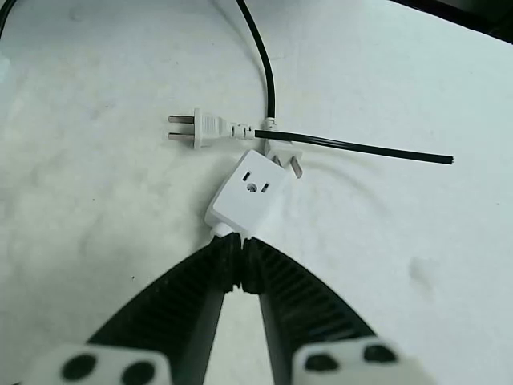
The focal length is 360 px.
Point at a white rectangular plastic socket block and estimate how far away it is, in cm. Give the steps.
Location: (248, 192)
Endpoints: (223, 183), (268, 208)
Size in pixels = √((268 − 223)² + (208 − 183)²) = 51 px
True size ≈ 3.2 cm
Depth = focal length × true size / size in pixels = 360 × 3.2 / 51 = 22.6 cm
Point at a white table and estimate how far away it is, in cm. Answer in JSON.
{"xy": [95, 208], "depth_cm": 20.9}
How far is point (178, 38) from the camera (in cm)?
29.1
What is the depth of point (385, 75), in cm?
34.1
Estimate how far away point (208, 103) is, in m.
0.268
